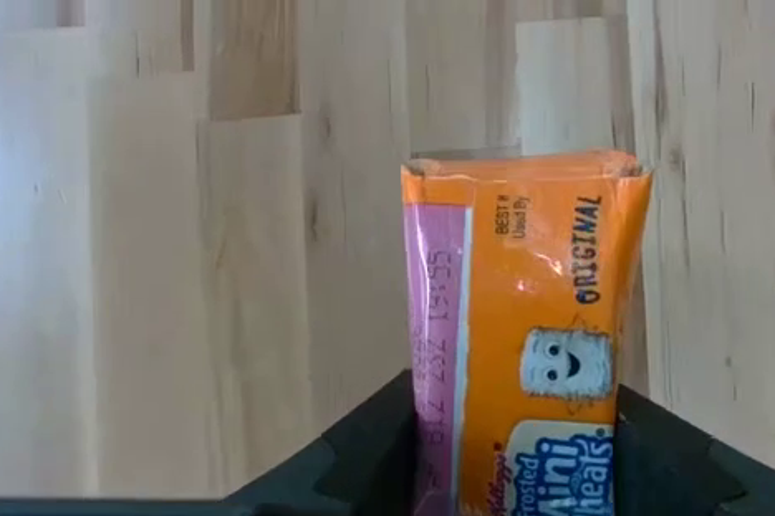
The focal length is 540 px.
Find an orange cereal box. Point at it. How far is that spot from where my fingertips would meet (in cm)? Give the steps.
Where the fingertips would meet: pixel (506, 395), depth ≈ 11.0 cm
Orange cereal box: pixel (525, 225), depth ≈ 8.3 cm
Ahead = object depth - fingertip depth = 8.3 - 11.0 = -2.7 cm
Right of the fingertips ≈ 0.0 cm
Down from the fingertips ≈ -3.1 cm
Distance = √(ahead² + right² + down²) = √((-2.7)² + 0.0² + (-3.1)²) = 4.1 cm
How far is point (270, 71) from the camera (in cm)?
21.7
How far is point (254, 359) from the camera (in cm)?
21.5
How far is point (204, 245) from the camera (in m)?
0.217
